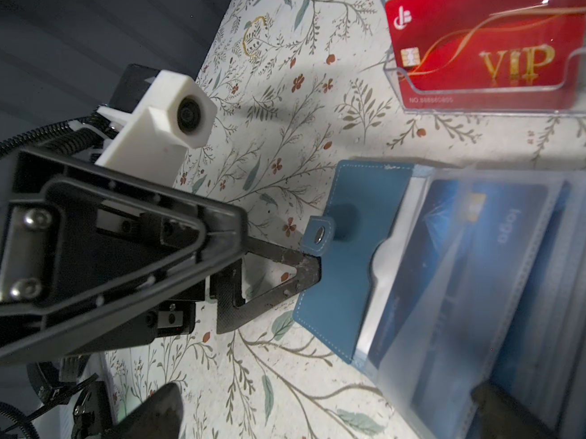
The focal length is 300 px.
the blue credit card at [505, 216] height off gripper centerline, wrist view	0.043m up.
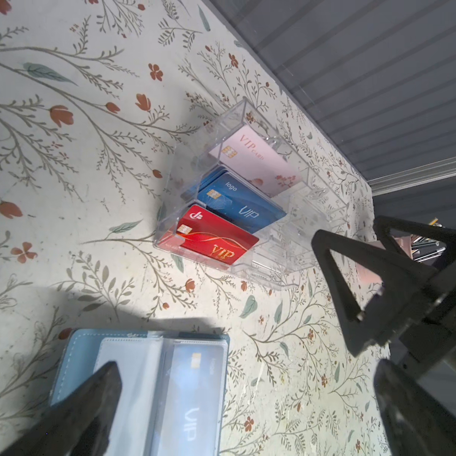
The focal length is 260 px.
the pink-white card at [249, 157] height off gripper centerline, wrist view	0.042m up.
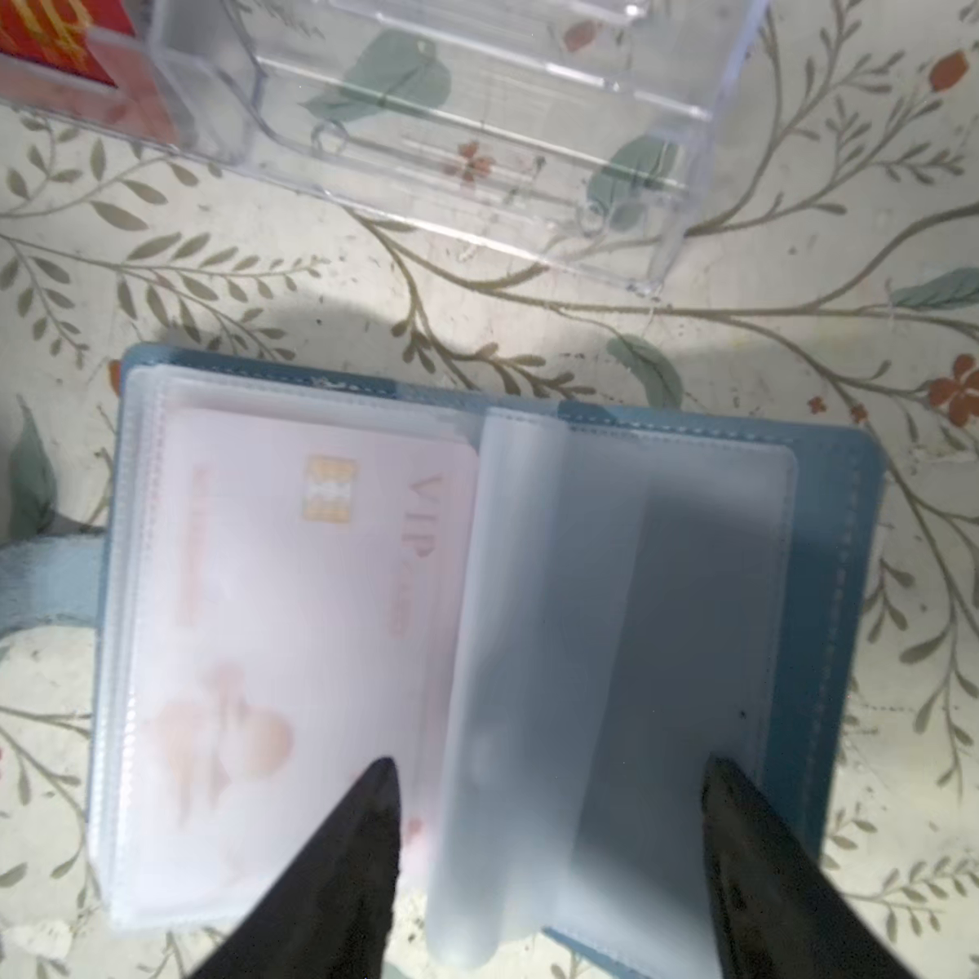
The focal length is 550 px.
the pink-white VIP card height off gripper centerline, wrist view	0.031m up.
